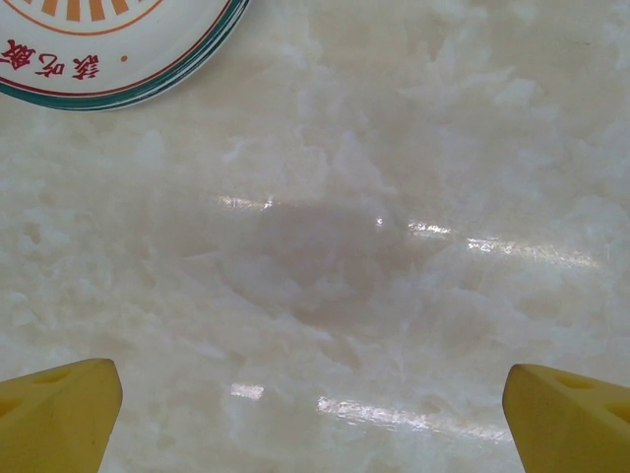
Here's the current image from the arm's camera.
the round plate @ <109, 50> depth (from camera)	0.204 m
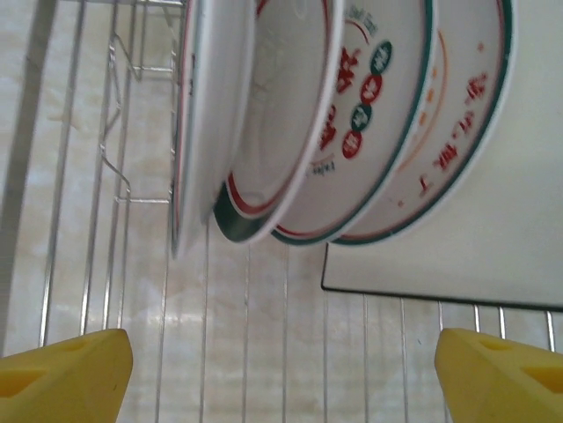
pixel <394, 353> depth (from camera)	0.282 m
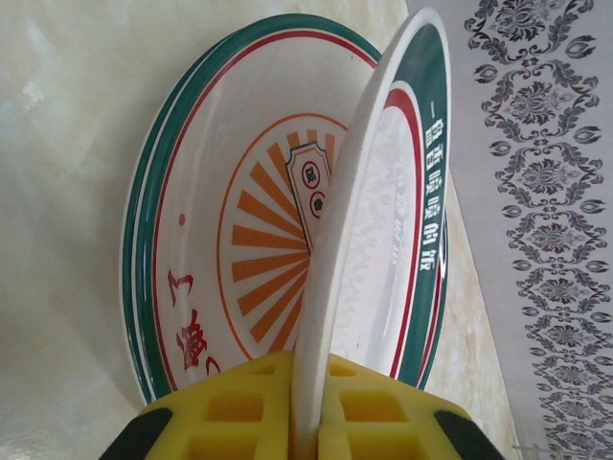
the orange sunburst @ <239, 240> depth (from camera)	0.142 m
